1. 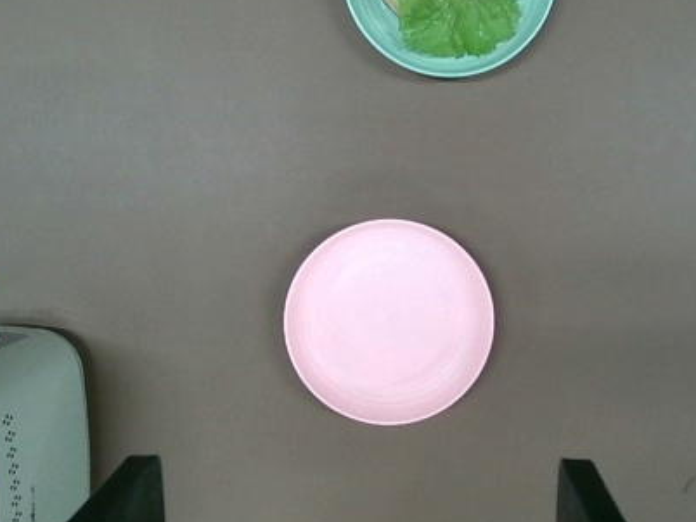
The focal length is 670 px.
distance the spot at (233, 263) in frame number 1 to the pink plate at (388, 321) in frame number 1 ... 16.2 centimeters
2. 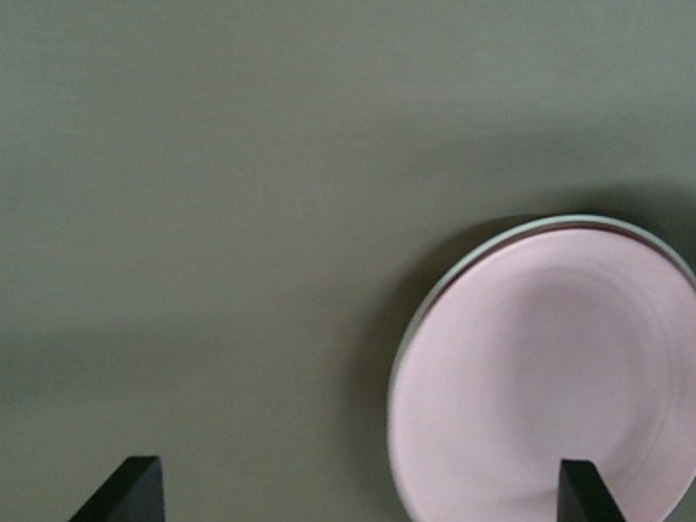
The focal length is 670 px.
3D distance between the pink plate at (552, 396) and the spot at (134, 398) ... 22.3 centimeters
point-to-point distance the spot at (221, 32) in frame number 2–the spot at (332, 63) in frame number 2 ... 5.4 centimeters
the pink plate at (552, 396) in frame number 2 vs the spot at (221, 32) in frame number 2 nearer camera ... the spot at (221, 32) in frame number 2
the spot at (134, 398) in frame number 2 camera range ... 34.9 centimeters
